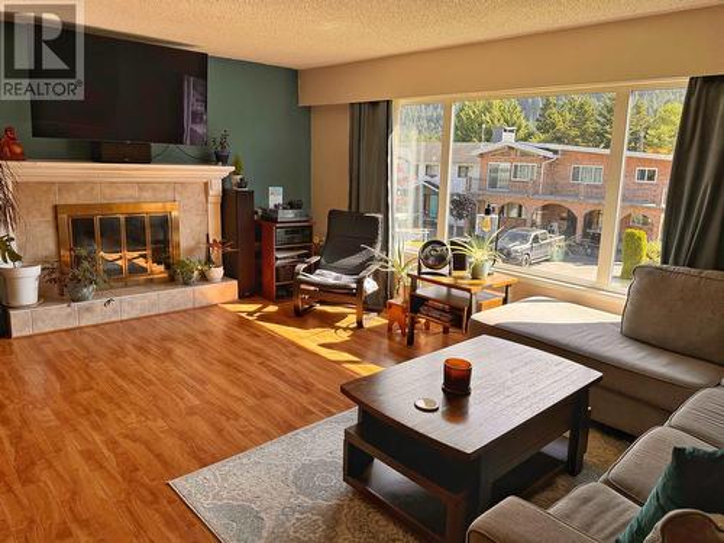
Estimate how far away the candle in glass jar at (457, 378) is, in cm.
219.7
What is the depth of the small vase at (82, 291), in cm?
430.1
